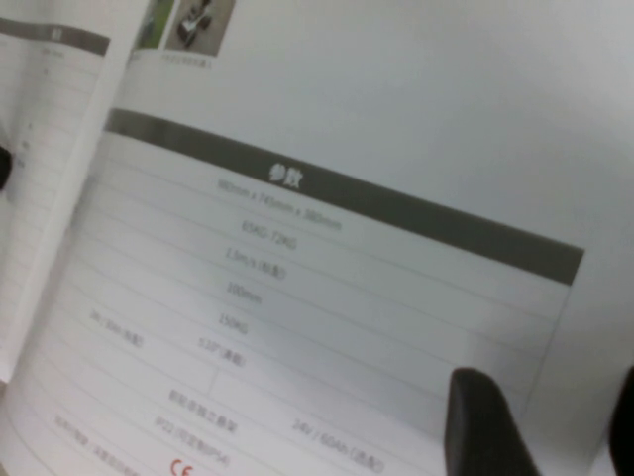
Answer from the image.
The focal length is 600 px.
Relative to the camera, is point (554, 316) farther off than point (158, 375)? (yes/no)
No
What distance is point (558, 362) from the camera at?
Roughly 12.8 centimetres.
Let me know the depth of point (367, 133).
The camera is 14.9 centimetres from point (367, 133).
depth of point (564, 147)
Approximately 13.2 centimetres.
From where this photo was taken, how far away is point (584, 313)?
That's 12.7 centimetres.
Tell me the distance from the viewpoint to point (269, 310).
Looks like 15.4 centimetres.
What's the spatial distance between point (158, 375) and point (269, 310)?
The distance is about 3.9 centimetres.
